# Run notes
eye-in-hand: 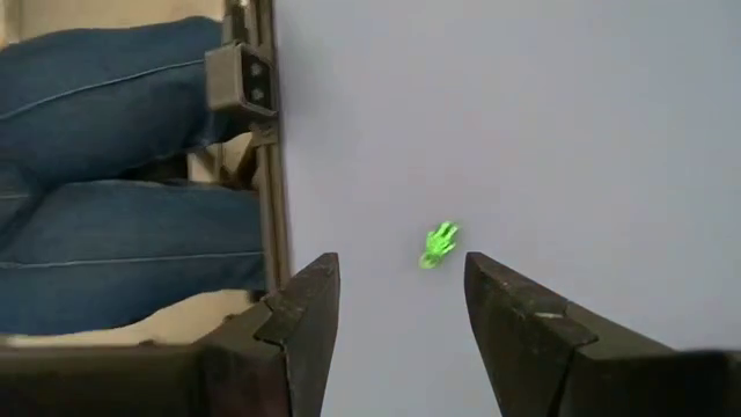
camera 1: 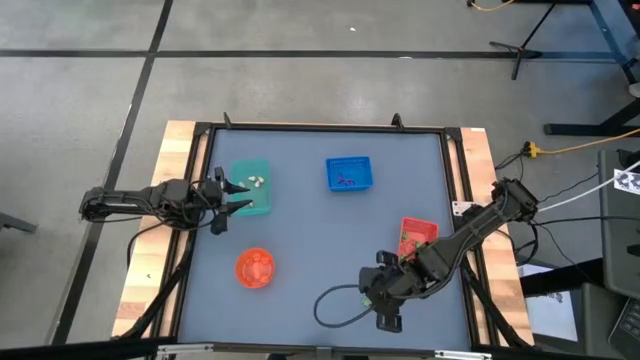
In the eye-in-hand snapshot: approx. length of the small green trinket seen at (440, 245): 33 mm.
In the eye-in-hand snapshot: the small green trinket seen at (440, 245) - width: 20 mm.
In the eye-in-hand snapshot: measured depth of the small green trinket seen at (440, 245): 261 mm.
